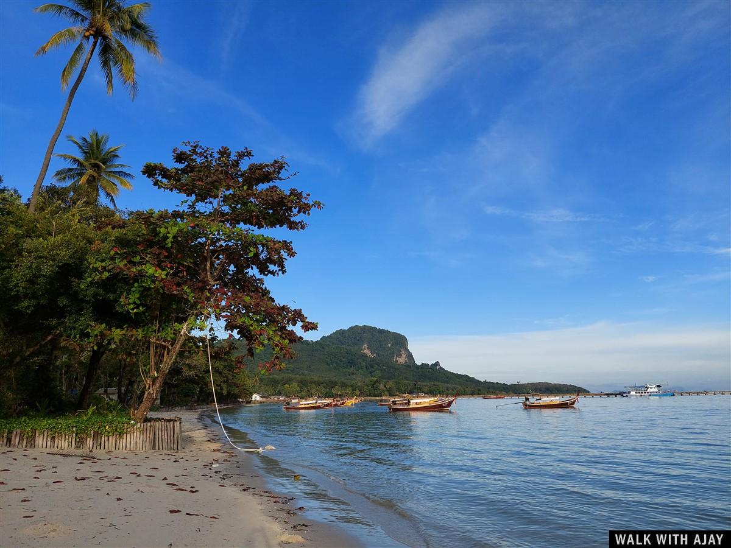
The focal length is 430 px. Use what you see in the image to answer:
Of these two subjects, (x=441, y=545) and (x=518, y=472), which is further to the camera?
(x=518, y=472)

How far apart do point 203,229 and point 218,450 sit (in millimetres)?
10029

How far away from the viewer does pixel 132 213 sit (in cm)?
1958

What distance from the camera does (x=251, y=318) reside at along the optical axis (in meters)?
13.8

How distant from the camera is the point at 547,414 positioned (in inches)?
2603

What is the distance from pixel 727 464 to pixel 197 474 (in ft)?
75.3

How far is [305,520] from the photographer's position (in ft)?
28.2

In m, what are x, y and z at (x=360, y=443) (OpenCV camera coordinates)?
(-0.31, 11.57, 29.05)

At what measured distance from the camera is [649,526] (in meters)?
10.3

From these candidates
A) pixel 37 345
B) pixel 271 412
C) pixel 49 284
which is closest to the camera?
pixel 49 284

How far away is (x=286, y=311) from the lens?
46.9ft

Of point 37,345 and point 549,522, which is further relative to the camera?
point 37,345

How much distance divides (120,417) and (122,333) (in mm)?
2922

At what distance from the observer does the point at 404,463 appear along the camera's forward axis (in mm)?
19672

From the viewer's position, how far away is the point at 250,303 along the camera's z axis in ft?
44.6

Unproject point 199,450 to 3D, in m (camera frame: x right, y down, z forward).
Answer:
(-6.67, 7.11, 17.12)

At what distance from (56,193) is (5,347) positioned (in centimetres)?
1951

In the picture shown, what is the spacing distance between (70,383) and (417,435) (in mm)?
30945

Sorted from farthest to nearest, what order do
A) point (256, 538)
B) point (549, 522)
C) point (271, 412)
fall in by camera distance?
point (271, 412)
point (549, 522)
point (256, 538)

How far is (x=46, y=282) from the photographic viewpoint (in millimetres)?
13422

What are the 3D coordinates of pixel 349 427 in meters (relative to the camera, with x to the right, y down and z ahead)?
(-1.64, 16.15, 44.91)

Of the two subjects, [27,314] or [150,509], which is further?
[27,314]

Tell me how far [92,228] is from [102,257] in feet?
12.4
